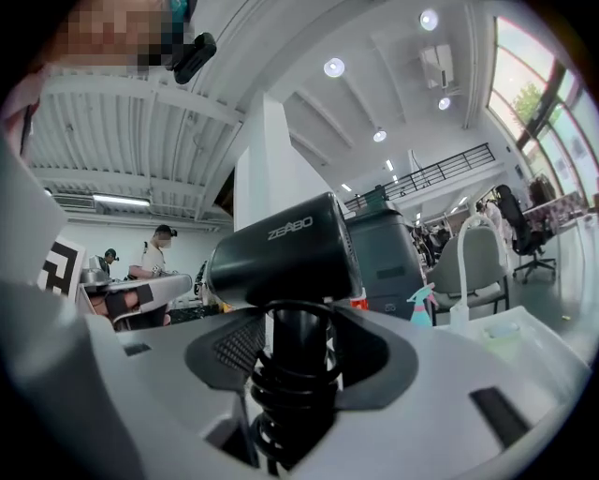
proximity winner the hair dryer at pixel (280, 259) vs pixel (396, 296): hair dryer at pixel (280, 259)
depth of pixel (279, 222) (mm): 98
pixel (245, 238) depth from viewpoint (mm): 103
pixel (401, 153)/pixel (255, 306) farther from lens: pixel (401, 153)
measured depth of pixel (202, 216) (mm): 3020
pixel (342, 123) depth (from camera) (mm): 4457
